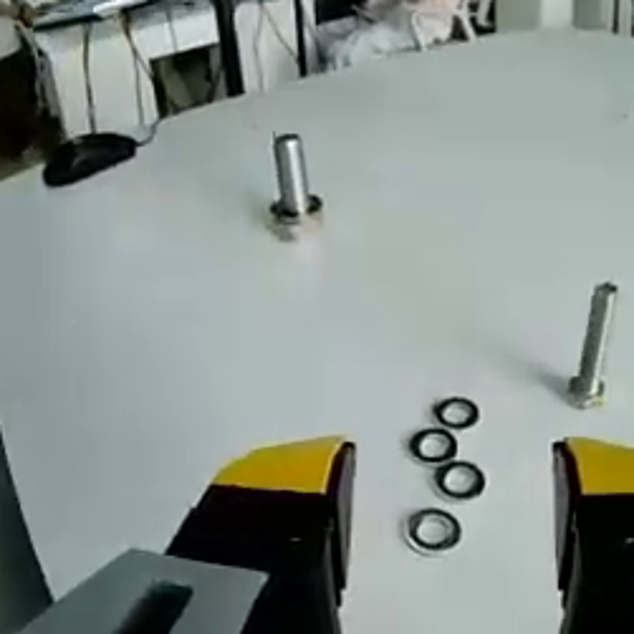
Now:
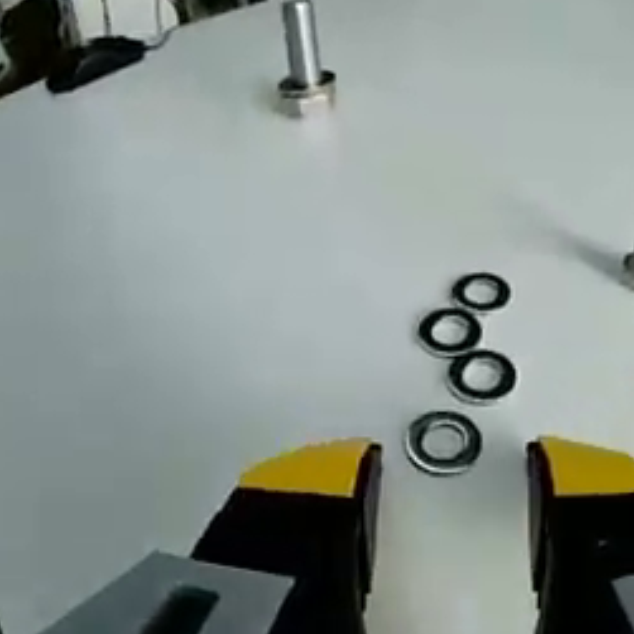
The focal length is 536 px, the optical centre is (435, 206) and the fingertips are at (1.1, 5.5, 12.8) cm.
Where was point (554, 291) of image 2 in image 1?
[515, 412]
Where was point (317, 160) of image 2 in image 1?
[308, 283]
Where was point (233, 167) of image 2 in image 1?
[234, 288]
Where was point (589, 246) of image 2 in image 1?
[543, 369]
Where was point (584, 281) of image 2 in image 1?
[539, 402]
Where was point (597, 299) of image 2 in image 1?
[550, 416]
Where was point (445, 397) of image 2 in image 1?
[431, 497]
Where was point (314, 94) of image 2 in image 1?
[304, 222]
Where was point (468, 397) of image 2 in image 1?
[449, 497]
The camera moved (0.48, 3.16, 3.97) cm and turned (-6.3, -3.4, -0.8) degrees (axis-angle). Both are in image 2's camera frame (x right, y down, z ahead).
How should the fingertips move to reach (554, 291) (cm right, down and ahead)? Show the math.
In image 1: (515, 412)
Lens distortion: too large to triangulate
Depth by eye ~ 16.6 cm
Right of the camera = (x - centre x) * depth / focal length = (554 - 435) * 16.6 / 536 = 3.7 cm
Down from the camera = (y - centre y) * depth / focal length = (291 - 206) * 16.6 / 536 = 2.6 cm
Offset = (right, down, depth) - fingertips = (3.7, 2.6, 16.6) - (1.1, 5.5, 12.8) = (2.6, -2.9, 3.8) cm
Between the fingers? no
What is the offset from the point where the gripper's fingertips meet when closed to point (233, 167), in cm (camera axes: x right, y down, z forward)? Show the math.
In image 1: (234, 288)
Lens distortion: too large to triangulate
Depth by eye ~ 24.7 cm
Right of the camera ~ -9.8 cm
Down from the camera ~ -1.9 cm
Offset = (right, down, depth) - fingertips = (-9.8, -1.9, 24.7) - (1.1, 5.5, 12.8) = (-10.9, -7.4, 11.9) cm
Between the fingers? no
